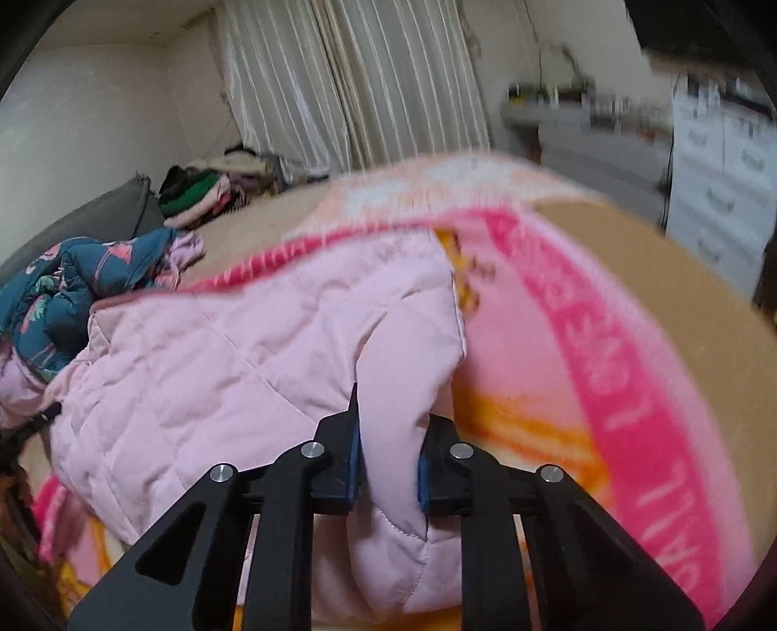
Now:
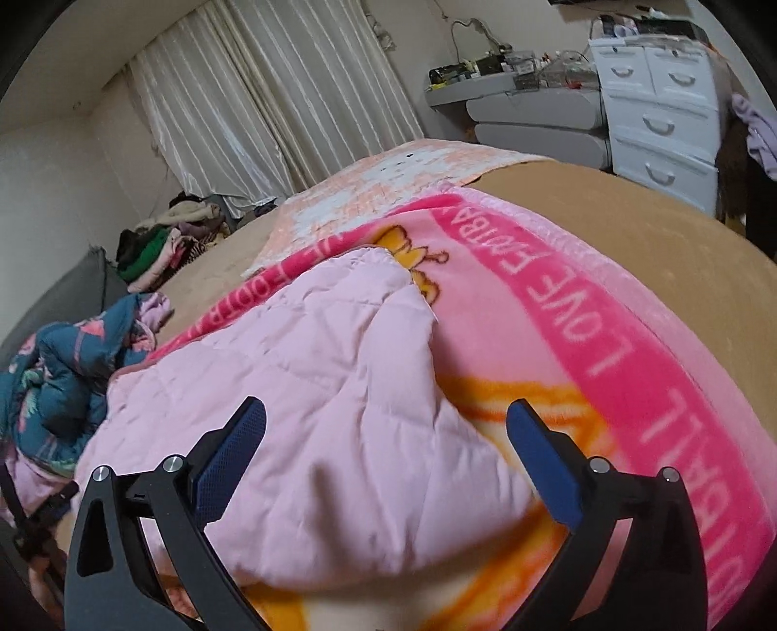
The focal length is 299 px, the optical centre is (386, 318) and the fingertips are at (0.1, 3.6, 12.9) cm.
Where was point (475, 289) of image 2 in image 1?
[514, 310]
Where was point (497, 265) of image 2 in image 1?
[540, 292]
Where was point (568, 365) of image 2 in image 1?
[588, 411]
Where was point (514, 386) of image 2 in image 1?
[532, 418]
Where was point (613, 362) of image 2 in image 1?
[630, 419]
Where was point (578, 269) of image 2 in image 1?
[617, 318]
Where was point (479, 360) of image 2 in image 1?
[503, 382]
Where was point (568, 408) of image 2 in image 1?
[577, 453]
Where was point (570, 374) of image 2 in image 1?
[588, 421]
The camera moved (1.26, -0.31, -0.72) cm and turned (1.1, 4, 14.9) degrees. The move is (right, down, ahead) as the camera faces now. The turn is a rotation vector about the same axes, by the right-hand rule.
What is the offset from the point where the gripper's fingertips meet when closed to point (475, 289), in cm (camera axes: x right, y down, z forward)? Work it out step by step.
Match in image 1: (514, 310)
Lens distortion: too large to triangulate
Depth by eye ≈ 30.9 cm
Right of the camera ≈ 9.5 cm
Down from the camera ≈ -3.1 cm
Offset = (right, down, depth) - fingertips = (9.5, -3.1, 30.9) - (0.1, 3.6, 12.9) = (9.4, -6.7, 18.0) cm
Is that point where the fingertips would close? no
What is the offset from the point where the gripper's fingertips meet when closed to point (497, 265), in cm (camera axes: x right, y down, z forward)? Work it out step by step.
Match in image 1: (540, 292)
Lens distortion: too large to triangulate
Depth by eye ≈ 32.0 cm
Right of the camera ≈ 12.6 cm
Down from the camera ≈ -6.1 cm
Offset = (right, down, depth) - fingertips = (12.6, -6.1, 32.0) - (0.1, 3.6, 12.9) = (12.5, -9.7, 19.1) cm
Is that point where the fingertips would close? no
